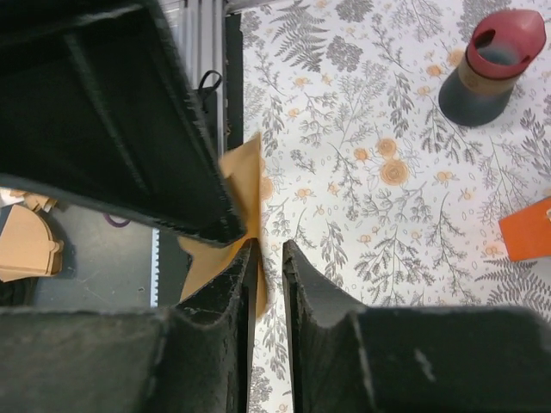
**Question:** How much distance separates the camera from the surface at 422,113? Give it in centimeters. A rough figure will do.
**Answer:** Approx. 50 centimeters.

**Question:** Tell me if the surface at 164,298 is nearer to the camera than 30 centimeters. (Y/N)
**Answer:** N.

**Question:** The surface at 171,360 is how far from the camera? Give it in centimeters. A rough figure will do.
**Answer:** Approx. 3 centimeters.

**Question:** Give me the range from the camera to the surface at 448,243. Give it in centimeters. A rough figure will do.
**Answer:** Approx. 46 centimeters.

**Question:** Ranking the surface at 65,153 and the surface at 307,163 by distance from the camera, which comes out farther?
**Answer:** The surface at 307,163.

